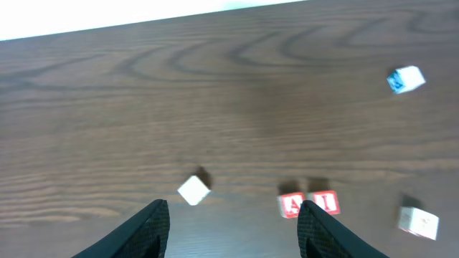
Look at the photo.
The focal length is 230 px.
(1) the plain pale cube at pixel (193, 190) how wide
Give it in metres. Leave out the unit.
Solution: 0.033
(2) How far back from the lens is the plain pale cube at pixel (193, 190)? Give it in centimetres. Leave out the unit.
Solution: 32.7
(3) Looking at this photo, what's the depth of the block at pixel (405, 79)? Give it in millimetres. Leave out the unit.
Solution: 363
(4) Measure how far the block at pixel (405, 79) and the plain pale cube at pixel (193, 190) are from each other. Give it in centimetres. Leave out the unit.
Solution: 36.8
